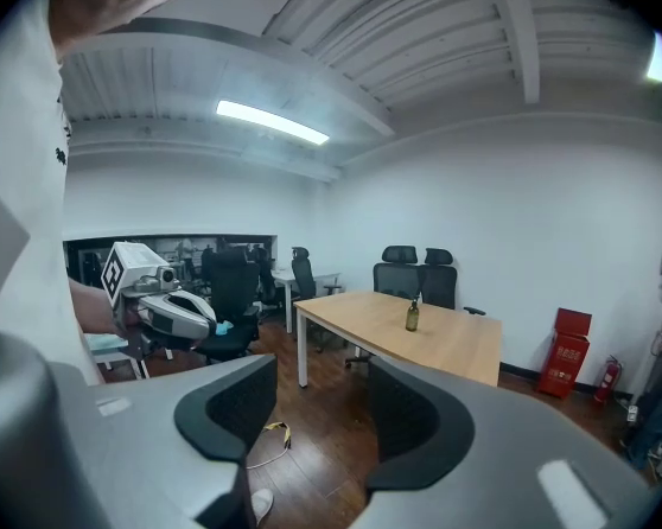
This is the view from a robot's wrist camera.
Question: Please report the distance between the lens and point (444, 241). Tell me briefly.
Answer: That's 1.52 m.

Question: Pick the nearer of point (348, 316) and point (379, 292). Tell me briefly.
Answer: Point (348, 316), by the look of it.

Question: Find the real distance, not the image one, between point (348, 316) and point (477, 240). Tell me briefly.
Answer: 1.31 m or so.

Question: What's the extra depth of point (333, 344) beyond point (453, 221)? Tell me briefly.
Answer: About 0.31 m.

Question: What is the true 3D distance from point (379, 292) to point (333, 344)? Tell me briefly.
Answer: ~0.74 m

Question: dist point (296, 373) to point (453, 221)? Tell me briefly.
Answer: The distance is about 1.90 m.

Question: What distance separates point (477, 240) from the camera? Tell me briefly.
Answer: Roughly 1.29 m from the viewpoint.

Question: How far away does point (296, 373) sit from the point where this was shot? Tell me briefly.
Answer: Close to 1.28 m.

